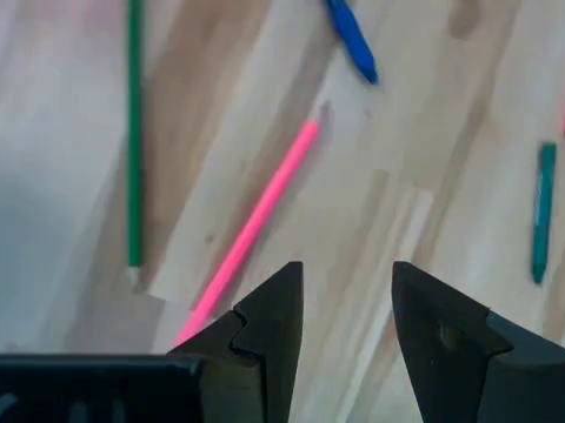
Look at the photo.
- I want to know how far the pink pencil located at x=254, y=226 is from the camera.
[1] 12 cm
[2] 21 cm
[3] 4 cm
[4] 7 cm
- [2] 21 cm
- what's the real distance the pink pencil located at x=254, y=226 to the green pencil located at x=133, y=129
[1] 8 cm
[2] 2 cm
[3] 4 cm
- [1] 8 cm
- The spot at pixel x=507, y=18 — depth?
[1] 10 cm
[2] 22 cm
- [2] 22 cm
